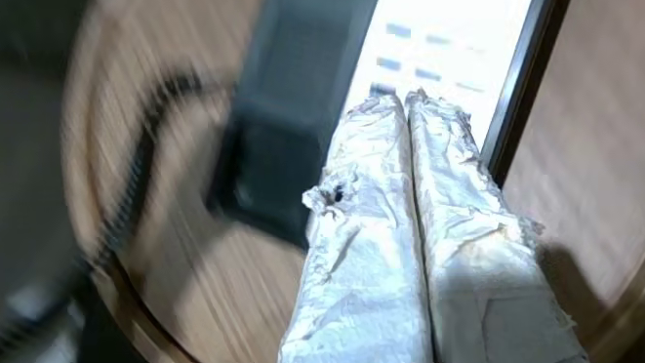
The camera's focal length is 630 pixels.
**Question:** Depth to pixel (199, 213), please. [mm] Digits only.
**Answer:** 404

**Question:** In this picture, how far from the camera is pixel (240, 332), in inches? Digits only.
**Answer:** 15.2

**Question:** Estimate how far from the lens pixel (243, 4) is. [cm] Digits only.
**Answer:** 40.8

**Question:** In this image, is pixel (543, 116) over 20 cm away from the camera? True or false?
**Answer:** True.

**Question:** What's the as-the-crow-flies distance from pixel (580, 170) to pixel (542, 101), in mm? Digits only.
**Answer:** 43

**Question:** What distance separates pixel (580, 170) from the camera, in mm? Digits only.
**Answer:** 332

